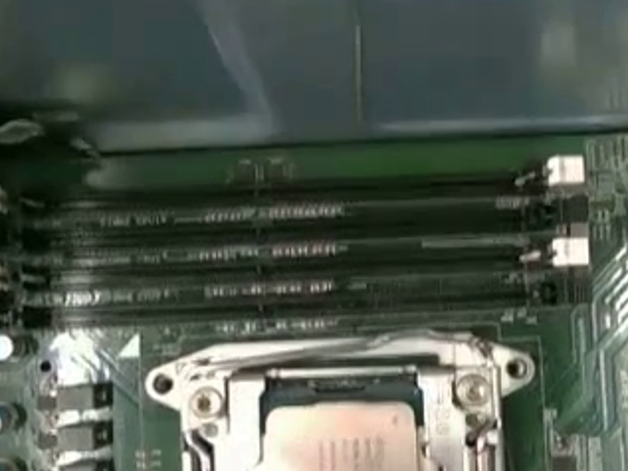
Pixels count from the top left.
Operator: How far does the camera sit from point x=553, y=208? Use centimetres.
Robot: 19.6 centimetres
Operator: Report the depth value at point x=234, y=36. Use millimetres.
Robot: 151 millimetres
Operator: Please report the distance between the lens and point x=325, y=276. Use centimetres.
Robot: 21.0 centimetres
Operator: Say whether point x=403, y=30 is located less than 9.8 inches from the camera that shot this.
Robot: Yes
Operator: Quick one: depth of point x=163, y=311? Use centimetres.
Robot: 21.1 centimetres
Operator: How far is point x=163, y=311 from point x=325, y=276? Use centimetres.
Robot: 4.4 centimetres
